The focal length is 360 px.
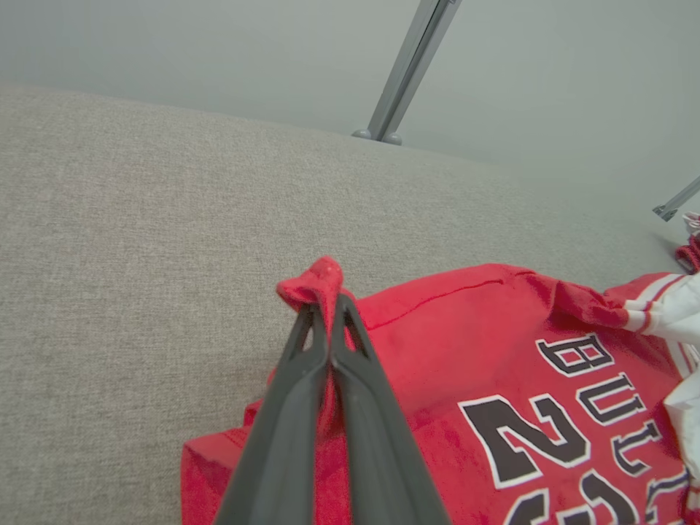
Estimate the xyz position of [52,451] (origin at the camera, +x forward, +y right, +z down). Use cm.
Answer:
(12.2, -11.2, 7.1)

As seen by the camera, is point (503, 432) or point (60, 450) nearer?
point (60, 450)

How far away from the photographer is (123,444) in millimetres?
132

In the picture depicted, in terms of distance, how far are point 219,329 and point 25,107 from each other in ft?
0.812

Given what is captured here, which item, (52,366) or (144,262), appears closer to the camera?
(52,366)

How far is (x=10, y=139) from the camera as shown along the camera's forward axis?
22.3cm

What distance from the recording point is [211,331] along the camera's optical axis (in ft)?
0.571

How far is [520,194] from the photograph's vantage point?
424mm

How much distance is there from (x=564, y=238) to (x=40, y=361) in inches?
17.02

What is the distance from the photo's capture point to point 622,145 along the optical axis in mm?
910

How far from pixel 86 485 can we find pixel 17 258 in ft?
0.388

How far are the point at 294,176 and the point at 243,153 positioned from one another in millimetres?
48

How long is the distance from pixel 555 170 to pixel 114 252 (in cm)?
100.9

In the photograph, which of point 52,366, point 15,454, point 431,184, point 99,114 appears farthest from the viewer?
point 431,184

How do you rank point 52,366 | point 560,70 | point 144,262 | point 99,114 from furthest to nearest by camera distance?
point 560,70
point 99,114
point 144,262
point 52,366

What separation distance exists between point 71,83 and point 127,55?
0.099 meters

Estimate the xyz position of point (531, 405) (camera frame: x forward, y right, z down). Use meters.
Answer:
(0.214, 0.111, 0.087)

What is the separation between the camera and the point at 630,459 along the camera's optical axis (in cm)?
21.0

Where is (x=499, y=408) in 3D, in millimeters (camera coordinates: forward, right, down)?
(203, 86, 84)

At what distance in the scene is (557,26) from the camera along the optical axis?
0.647 m

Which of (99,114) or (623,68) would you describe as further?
(623,68)

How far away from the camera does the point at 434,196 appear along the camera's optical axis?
341 mm

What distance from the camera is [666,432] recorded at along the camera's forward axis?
0.234 metres
